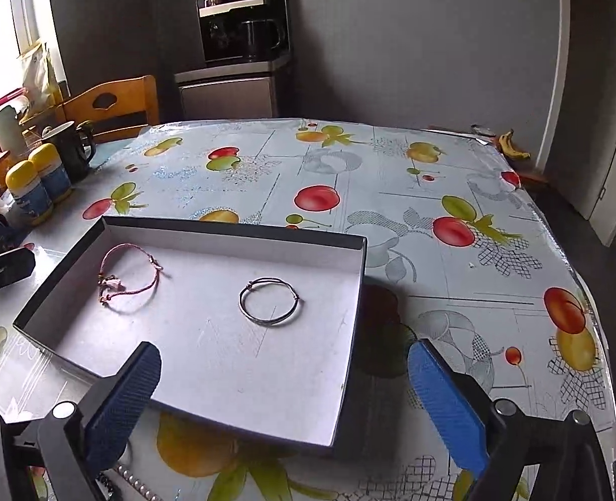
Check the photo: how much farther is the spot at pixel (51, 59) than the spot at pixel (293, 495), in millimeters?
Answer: 481 mm
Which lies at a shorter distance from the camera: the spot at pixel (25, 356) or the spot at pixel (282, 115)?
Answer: the spot at pixel (25, 356)
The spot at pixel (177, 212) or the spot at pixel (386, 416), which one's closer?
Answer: the spot at pixel (386, 416)
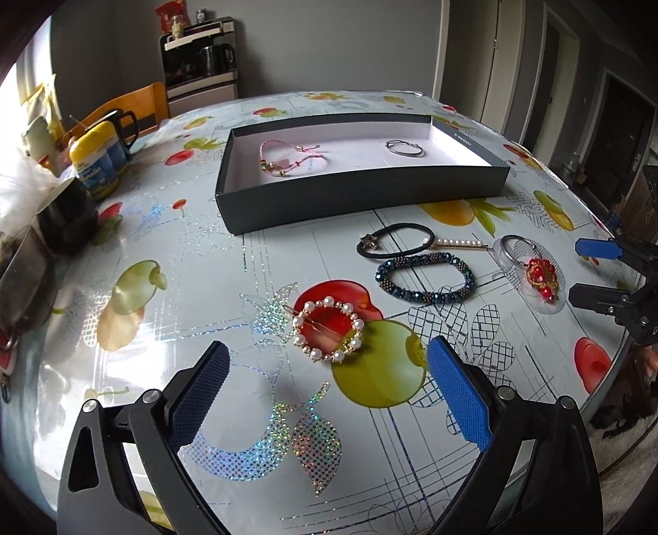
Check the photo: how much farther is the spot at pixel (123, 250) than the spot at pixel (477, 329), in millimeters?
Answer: 51 mm
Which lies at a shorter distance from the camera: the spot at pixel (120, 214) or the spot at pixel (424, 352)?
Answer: the spot at pixel (424, 352)
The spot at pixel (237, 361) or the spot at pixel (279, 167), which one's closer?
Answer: the spot at pixel (237, 361)
